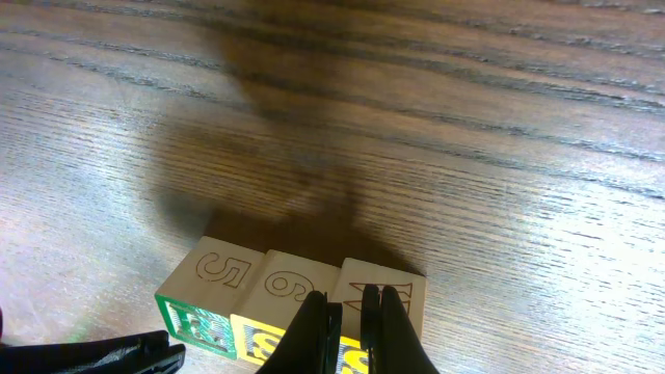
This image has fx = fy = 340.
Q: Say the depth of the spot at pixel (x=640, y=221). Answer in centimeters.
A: 8.5cm
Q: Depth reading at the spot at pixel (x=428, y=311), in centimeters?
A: 12.7cm
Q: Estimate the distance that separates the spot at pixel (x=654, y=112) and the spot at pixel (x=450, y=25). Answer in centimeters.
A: 4.7cm
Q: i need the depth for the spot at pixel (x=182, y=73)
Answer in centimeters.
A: 10.0cm
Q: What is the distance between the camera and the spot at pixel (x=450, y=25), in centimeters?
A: 7.3cm
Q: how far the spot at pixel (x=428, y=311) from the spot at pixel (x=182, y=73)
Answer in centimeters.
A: 11.8cm
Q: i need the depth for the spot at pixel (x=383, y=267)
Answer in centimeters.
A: 11.9cm
